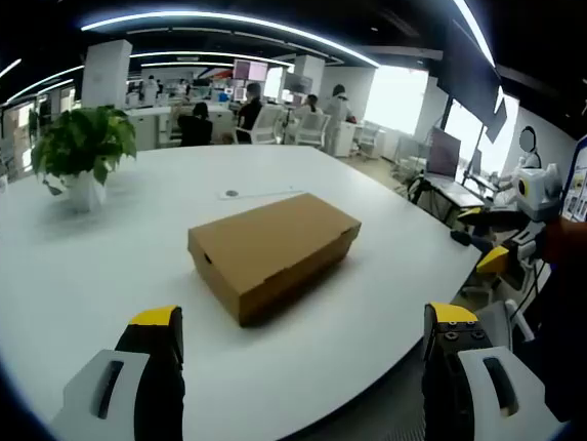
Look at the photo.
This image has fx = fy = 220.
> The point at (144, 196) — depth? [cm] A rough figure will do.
55 centimeters.
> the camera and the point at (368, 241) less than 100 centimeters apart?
Yes.
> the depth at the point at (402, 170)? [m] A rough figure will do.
2.49 meters.
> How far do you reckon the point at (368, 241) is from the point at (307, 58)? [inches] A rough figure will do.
264 inches.
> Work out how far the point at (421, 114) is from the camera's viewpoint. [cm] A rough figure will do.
401 centimeters.
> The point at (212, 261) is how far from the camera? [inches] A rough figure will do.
11 inches.
